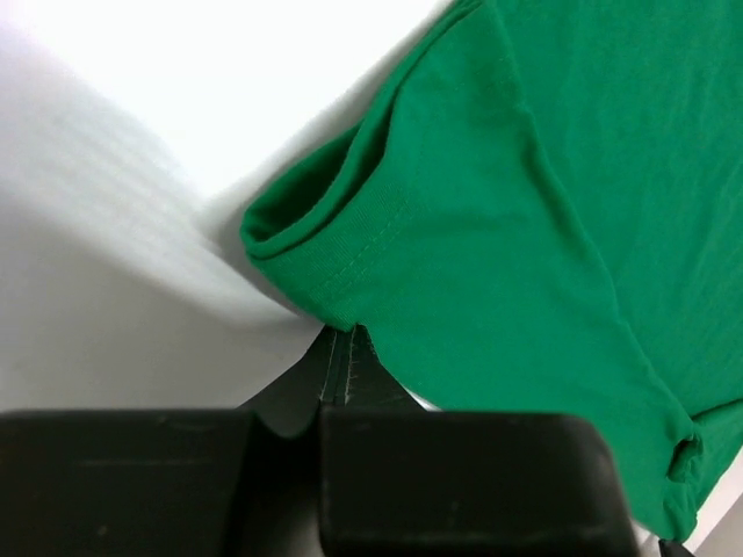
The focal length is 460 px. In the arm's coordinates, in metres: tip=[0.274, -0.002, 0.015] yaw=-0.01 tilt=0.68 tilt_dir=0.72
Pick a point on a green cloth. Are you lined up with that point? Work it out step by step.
Green cloth: at (499, 232)
Where the gripper would land if lowered straight down: (337, 325)
Error right in the picture ≈ 0.069 m
Error up in the picture ≈ 0.021 m
Picture right, in the arm's axes = (cos(yaw), sin(yaw)) = (cos(-0.01), sin(-0.01)) = (1.000, -0.010)
Picture up, in the arm's axes = (-sin(yaw), cos(yaw)) = (0.010, 1.000)
Move = error right × picture right + error up × picture up = 0.069 × (1.000, -0.010) + 0.021 × (0.010, 1.000) = (0.069, 0.020) m
Goal = tip + move = (0.274, -0.002) + (0.069, 0.020) = (0.343, 0.018) m
Length of the move = √(0.069² + 0.020²) = 0.072 m
Lined up (within 0.02 m)? 0.072 ≥ 0.02, so no
